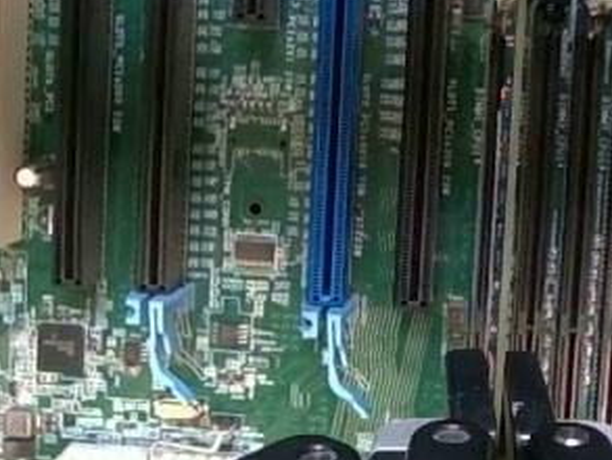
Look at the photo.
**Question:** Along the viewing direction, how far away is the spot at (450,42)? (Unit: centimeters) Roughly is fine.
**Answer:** Its depth is about 19 cm.

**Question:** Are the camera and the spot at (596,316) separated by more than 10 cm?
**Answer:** Yes.

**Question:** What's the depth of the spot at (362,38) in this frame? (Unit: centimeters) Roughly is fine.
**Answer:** Roughly 19 cm.

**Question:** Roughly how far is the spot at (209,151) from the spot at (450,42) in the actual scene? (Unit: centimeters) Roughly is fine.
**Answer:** About 6 cm, straight-line.

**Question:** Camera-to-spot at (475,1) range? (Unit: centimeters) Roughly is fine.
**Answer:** It's about 19 cm away.

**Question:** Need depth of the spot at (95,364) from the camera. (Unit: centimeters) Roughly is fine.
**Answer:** Depth: 22 cm.

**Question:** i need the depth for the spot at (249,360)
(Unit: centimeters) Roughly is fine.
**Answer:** It's about 21 cm away.

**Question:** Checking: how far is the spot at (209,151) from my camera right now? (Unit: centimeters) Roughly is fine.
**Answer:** It's roughly 21 cm from the lens.

